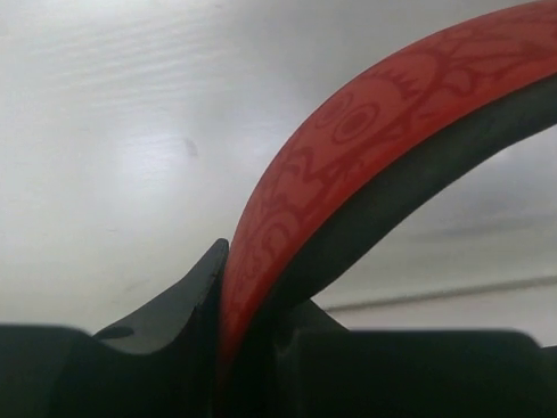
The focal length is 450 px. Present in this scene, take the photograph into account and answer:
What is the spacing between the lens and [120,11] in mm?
254

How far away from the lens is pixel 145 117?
0.290 meters

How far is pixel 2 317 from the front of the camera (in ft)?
1.255

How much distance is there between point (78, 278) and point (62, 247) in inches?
1.28

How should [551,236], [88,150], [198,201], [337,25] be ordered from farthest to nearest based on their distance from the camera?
1. [551,236]
2. [198,201]
3. [88,150]
4. [337,25]

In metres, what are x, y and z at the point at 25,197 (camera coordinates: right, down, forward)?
(-0.185, -0.008, 0.319)

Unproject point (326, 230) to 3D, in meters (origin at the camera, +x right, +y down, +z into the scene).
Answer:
(0.008, 0.004, 0.075)

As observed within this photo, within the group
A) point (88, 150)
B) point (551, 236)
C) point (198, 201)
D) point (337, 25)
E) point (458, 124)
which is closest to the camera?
point (458, 124)

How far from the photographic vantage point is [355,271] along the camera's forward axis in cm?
36.8

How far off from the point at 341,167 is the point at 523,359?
46 mm

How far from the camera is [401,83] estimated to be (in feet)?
0.256

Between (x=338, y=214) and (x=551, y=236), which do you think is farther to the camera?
(x=551, y=236)

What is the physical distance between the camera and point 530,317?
0.399 metres

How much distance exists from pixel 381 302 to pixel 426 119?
33.6 centimetres

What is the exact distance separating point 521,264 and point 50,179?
37.1 centimetres

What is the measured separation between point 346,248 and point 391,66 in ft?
0.116

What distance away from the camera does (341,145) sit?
0.260 ft

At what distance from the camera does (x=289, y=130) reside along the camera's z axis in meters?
0.299

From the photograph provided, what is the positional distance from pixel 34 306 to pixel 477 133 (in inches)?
15.84

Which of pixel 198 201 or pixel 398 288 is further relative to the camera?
pixel 398 288

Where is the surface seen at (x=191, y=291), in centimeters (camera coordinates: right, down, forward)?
(-1.8, 1.7, 9.4)

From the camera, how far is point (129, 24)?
10.17 inches

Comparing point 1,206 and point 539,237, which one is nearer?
point 1,206
